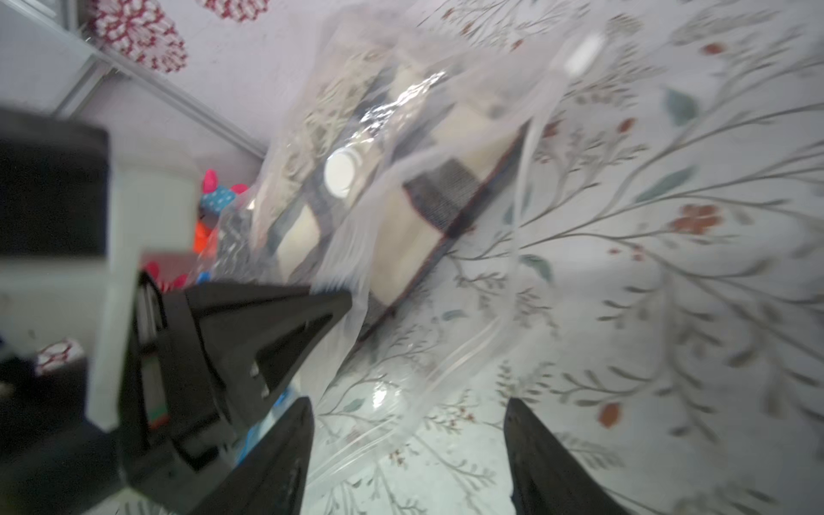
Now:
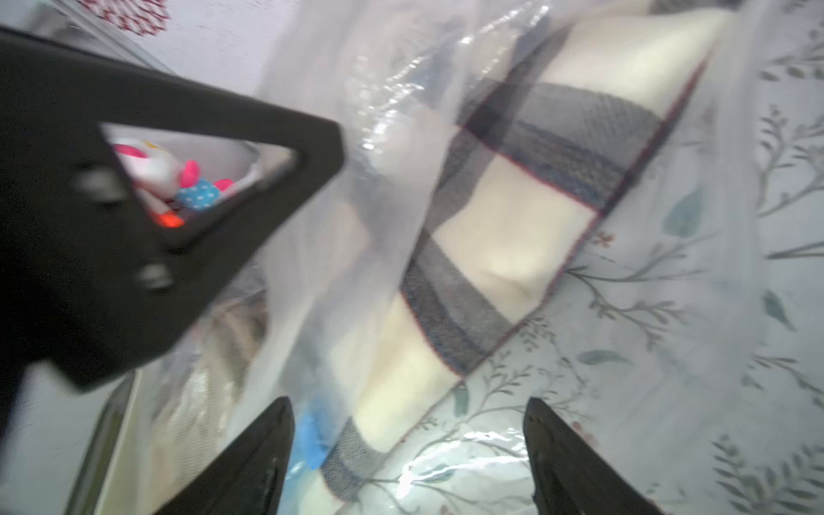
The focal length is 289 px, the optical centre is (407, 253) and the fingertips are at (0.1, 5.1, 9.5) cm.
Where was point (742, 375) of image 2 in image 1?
[521, 321]
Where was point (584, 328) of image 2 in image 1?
[448, 295]
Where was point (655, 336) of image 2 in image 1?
[485, 298]
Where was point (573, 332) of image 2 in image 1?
[442, 298]
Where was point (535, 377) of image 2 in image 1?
[417, 332]
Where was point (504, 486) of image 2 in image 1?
[389, 408]
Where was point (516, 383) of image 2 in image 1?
[406, 338]
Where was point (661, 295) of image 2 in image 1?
[493, 268]
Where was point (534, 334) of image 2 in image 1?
[421, 302]
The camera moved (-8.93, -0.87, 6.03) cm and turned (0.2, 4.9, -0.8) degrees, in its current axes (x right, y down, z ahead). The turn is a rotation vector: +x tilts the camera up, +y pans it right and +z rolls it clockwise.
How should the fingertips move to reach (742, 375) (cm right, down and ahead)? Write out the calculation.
In image 1: (521, 321)
Lens distortion: small
Corrected for the turn = (521, 321) rotated by (-0.2, -4.9, 0.8) degrees = (492, 321)
Shift in x = 492 - 742 = -250 px
Pixels from centre = 492 - 407 = 85 px
Depth = (focal length * move right - pixels from centre * move ahead) / shift = (289 * (-8.93) - 85 * 6.03) / (-250) = (-2580.77 - 512.55) / (-250) = -3093.32 / (-250) = 12.4 cm
Right of the camera: about 14.4 cm
Down from the camera: about 4.9 cm
Offset = (right, down, depth) - fingertips = (14.4, 4.9, 12.4) - (0.1, 5.1, 9.5) = (14.3, -0.2, 2.9) cm
Is that point where the fingertips would close? no
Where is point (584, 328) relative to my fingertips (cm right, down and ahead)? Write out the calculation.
In image 1: (448, 295)
Lens distortion: small
Corrected for the turn = (448, 295) rotated by (-0.2, -4.9, 0.8) degrees = (422, 296)
Shift in x = 422 - 584 = -162 px
Pixels from centre = 422 - 407 = 15 px
Depth = (focal length * move right - pixels from centre * move ahead) / shift = (289 * (-8.93) - 15 * 6.03) / (-162) = (-2580.77 - 90.45) / (-162) = -2671.22 / (-162) = 16.5 cm
Right of the camera: about 10.1 cm
Down from the camera: about 4.0 cm
Offset = (right, down, depth) - fingertips = (10.1, 4.0, 16.5) - (0.1, 5.1, 9.5) = (10.0, -1.1, 7.0) cm
Is that point where the fingertips would close? no
